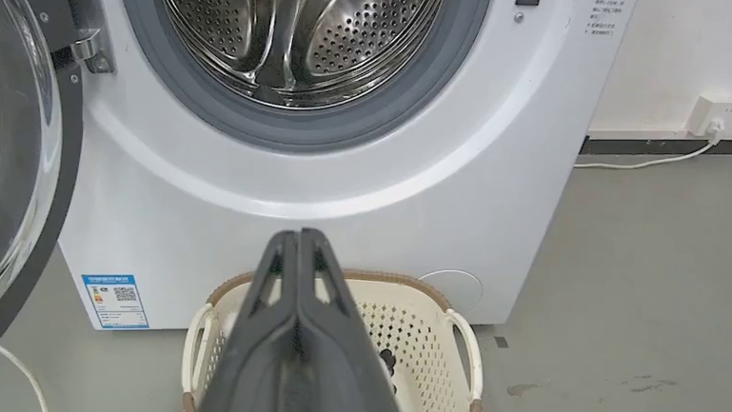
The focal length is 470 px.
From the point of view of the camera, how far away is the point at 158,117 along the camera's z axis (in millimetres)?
476

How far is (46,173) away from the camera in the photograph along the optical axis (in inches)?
11.30

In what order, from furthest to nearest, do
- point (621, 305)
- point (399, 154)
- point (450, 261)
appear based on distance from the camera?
point (621, 305) → point (450, 261) → point (399, 154)

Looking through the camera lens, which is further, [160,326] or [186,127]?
[160,326]

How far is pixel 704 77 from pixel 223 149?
45.58 inches

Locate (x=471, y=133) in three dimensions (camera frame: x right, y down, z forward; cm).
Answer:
(11.4, -7.9, 53.3)

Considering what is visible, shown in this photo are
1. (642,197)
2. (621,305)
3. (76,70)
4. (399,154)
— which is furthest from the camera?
(642,197)

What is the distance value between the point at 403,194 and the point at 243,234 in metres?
0.198

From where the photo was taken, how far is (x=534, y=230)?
609 millimetres

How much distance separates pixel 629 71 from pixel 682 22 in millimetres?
136

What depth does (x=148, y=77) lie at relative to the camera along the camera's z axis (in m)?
0.451

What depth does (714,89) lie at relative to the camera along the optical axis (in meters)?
1.175

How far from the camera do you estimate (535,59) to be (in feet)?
1.613

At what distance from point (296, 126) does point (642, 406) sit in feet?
1.974

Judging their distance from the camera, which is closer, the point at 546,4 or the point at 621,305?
the point at 546,4

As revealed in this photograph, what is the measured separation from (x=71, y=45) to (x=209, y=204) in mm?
214

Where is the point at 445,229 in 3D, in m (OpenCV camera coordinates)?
(0.095, 0.030, 0.591)

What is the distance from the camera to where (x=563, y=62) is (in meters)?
0.479

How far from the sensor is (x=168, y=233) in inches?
21.42

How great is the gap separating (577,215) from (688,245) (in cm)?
20.5

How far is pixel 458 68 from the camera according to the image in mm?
497

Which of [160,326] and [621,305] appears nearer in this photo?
[160,326]

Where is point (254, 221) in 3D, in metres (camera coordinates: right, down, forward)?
(-0.135, 0.019, 0.549)
